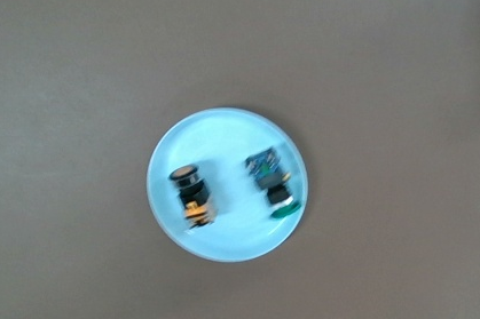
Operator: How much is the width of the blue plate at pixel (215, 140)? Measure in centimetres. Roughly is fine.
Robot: About 18 centimetres across.
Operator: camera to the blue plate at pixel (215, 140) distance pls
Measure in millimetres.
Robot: That's 514 millimetres.
